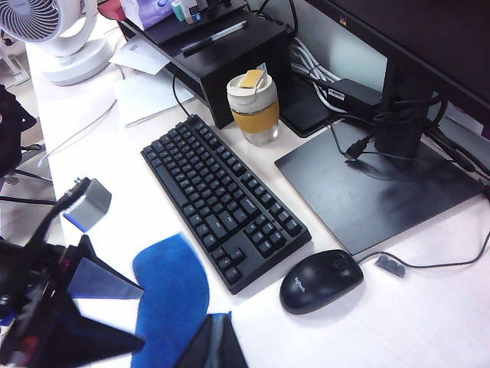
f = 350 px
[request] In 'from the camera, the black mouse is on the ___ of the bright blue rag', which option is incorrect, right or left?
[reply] left
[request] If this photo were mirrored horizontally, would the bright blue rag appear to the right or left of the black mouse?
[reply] right
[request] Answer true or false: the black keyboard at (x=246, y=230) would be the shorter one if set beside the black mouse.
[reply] false
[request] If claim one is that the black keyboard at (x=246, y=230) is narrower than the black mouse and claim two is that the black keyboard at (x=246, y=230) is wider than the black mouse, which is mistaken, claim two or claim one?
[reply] claim one
